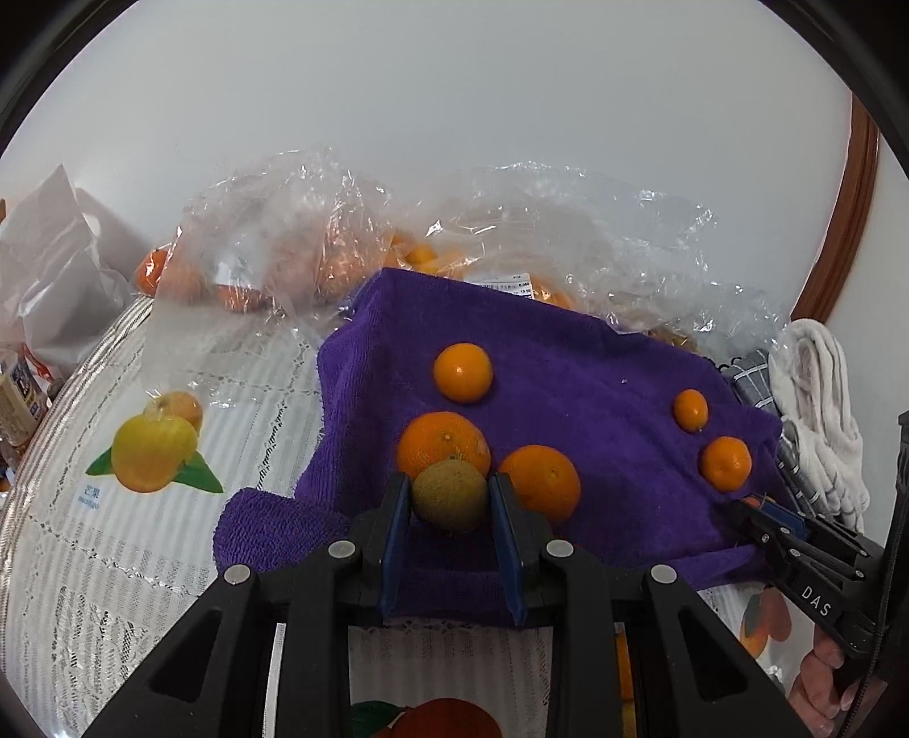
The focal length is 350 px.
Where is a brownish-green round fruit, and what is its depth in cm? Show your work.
Location: (449, 494)
Endpoints: (449, 458), (449, 532)
Size in the image = 532 - 458 = 74 px
Actual size ≈ 2.5 cm
Depth = focal length · actual size / size in the image = 350 · 2.5 / 74 = 11.8 cm
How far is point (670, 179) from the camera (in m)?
0.284
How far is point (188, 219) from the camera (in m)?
0.186
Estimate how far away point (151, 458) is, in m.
0.125
